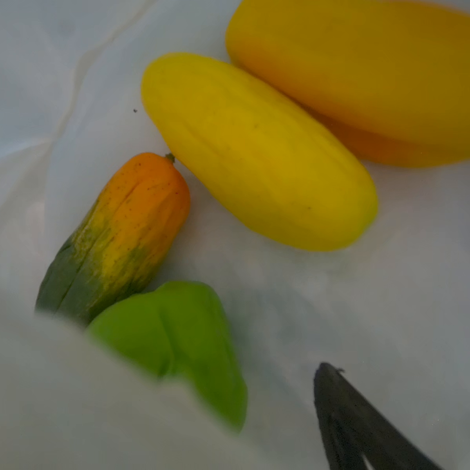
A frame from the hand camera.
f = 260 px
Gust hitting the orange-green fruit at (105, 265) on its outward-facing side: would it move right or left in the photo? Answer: right
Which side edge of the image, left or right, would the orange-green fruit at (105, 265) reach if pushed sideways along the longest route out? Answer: right
